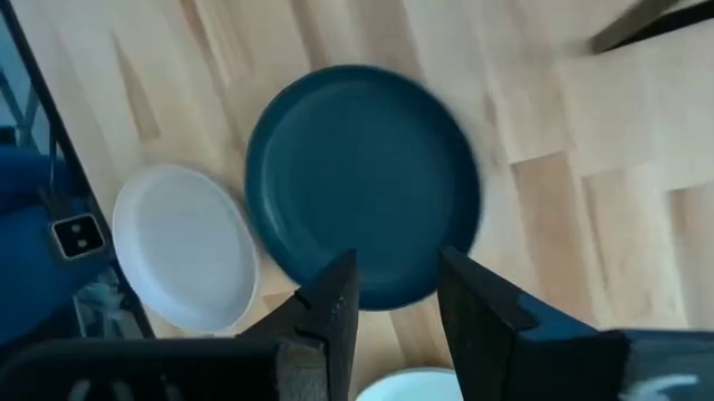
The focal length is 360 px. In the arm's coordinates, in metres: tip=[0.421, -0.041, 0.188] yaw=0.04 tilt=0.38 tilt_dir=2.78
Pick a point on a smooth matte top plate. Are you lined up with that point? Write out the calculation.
Smooth matte top plate: at (363, 179)
Spot straight below the gripper: (460, 180)
Gap right in the picture ≈ -0.081 m
Gap up in the picture ≈ -0.006 m
Picture right, in the arm's axes = (cos(yaw), sin(yaw)) = (cos(0.04), sin(0.04)) = (0.999, 0.040)
Picture up, in the arm's axes = (-sin(yaw), cos(yaw)) = (-0.040, 0.999)
Move = gap right * picture right + gap up * picture up = -0.081 * (0.999, 0.040) + (-0.006) * (-0.040, 0.999) = (-0.081, -0.009) m
New position = tip + move = (0.421, -0.041) + (-0.081, -0.009) = (0.340, -0.050) m
Length of the move = sqrt((-0.081)^2 + (-0.009)^2) = 0.081 m
Lined up (within 0.02 m)? 0.081 >= 0.02, so no
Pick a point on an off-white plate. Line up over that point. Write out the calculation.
Off-white plate: at (184, 245)
Spot straight below the gripper: (460, 180)
Gap right in the picture ≈ -0.291 m
Gap up in the picture ≈ -0.090 m
Picture right, in the arm's axes = (cos(yaw), sin(yaw)) = (cos(0.04), sin(0.04)) = (0.999, 0.040)
Picture up, in the arm's axes = (-sin(yaw), cos(yaw)) = (-0.040, 0.999)
Move = gap right * picture right + gap up * picture up = -0.291 * (0.999, 0.040) + (-0.090) * (-0.040, 0.999) = (-0.287, -0.102) m
New position = tip + move = (0.421, -0.041) + (-0.287, -0.102) = (0.134, -0.143) m
Length of the move = sqrt((-0.287)^2 + (-0.102)^2) = 0.305 m
Lined up before moving (within 0.02 m)? 0.305 >= 0.02, so no
